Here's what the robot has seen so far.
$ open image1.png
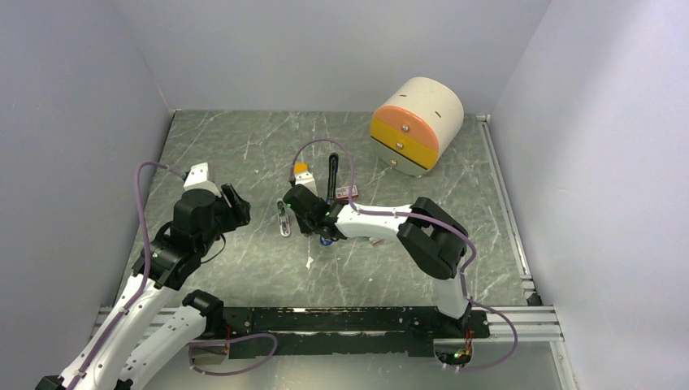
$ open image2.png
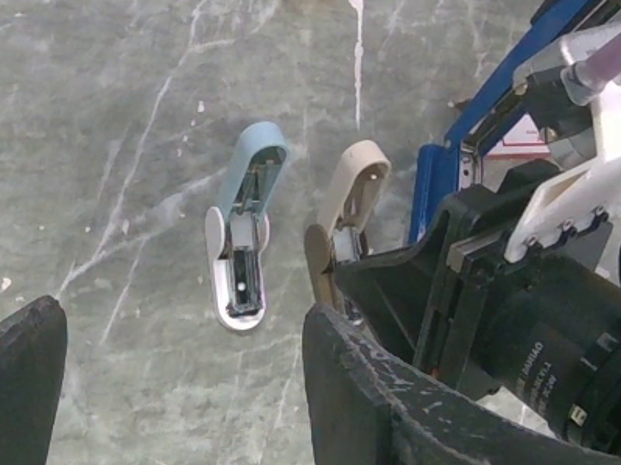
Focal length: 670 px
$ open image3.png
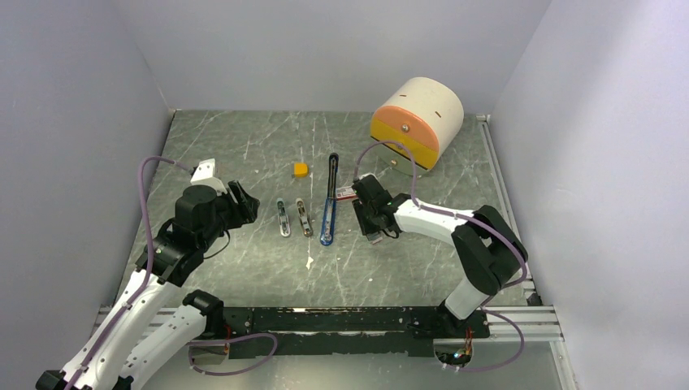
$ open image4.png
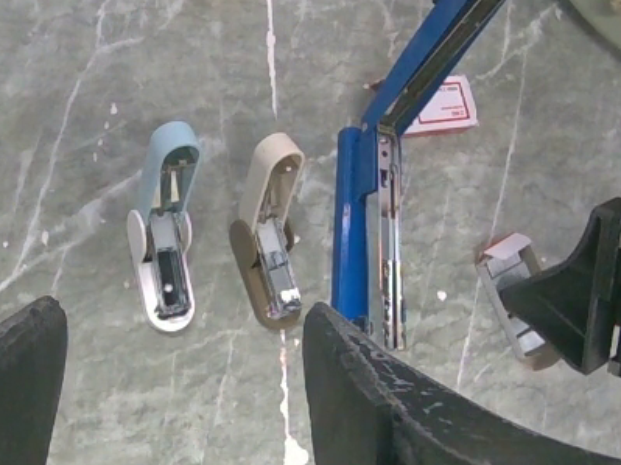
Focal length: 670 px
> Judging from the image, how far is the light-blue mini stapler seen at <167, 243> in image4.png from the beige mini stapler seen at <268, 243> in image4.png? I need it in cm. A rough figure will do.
6
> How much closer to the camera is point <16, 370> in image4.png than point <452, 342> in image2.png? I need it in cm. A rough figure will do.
17
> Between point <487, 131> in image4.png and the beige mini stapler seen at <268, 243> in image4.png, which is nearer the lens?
beige mini stapler seen at <268, 243> in image4.png
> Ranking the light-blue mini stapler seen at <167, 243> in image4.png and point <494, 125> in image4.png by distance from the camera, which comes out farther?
point <494, 125> in image4.png
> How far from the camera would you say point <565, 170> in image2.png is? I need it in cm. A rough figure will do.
24
